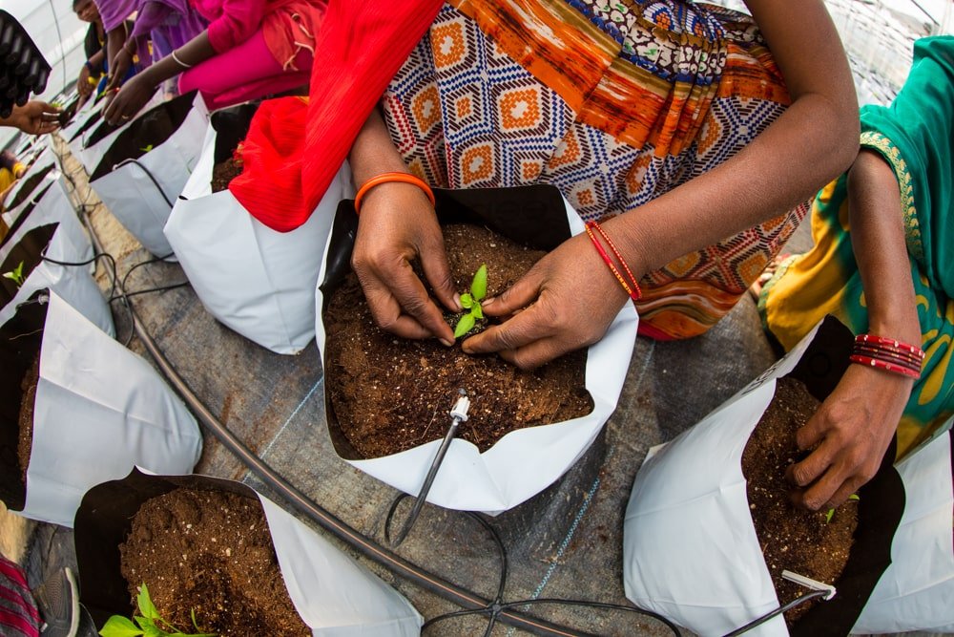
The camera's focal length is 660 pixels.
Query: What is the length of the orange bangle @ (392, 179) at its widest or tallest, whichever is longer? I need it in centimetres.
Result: 6.3
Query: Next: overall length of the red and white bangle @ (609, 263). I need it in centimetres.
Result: 7.7
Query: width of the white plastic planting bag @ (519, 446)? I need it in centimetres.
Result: 26.5
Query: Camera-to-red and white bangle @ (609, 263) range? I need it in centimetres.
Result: 54.7
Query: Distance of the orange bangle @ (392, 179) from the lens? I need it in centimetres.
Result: 58.5
